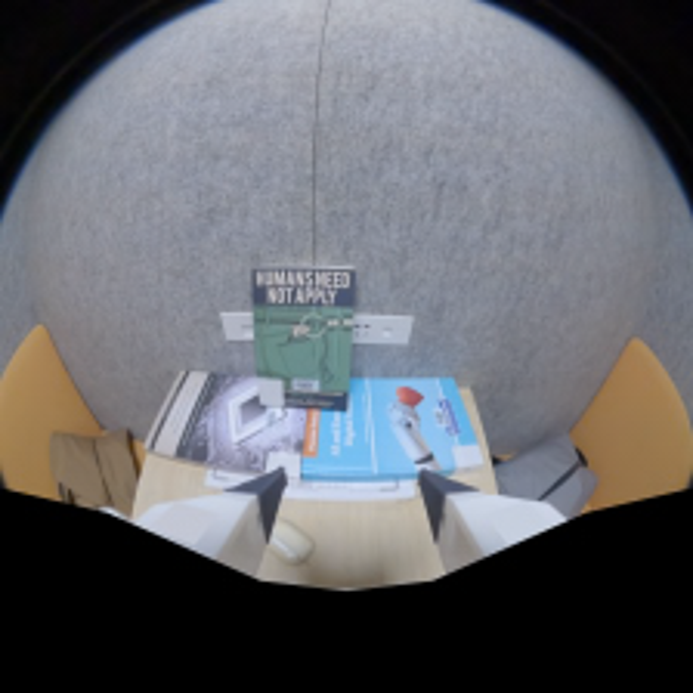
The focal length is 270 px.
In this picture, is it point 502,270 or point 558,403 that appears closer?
point 502,270

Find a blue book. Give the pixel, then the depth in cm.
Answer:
[388,428], 37.8 cm

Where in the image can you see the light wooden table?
(357,542)

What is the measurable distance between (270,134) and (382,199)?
166 millimetres

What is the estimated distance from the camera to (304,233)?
321 mm

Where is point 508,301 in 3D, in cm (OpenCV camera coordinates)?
(26.2, -7.6, 37.7)

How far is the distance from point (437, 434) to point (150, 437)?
1.480 feet

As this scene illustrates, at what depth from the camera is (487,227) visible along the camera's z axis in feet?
1.017

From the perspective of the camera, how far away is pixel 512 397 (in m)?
0.513

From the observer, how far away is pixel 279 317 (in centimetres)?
35.2

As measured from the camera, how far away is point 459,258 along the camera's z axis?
33.9cm

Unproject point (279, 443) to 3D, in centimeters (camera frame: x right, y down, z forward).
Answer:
(-9.2, 13.2, 35.0)

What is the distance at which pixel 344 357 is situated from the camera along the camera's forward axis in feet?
1.221

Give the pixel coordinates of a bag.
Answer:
(85,465)

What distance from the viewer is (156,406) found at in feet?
1.706

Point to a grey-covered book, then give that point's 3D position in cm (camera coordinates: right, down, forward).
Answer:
[233, 422], at (-17.0, 11.1, 37.2)

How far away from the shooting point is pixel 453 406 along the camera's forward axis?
0.412 metres

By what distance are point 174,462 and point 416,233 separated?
476mm

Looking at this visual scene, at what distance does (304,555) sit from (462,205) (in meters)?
0.467

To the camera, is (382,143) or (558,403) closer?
(382,143)
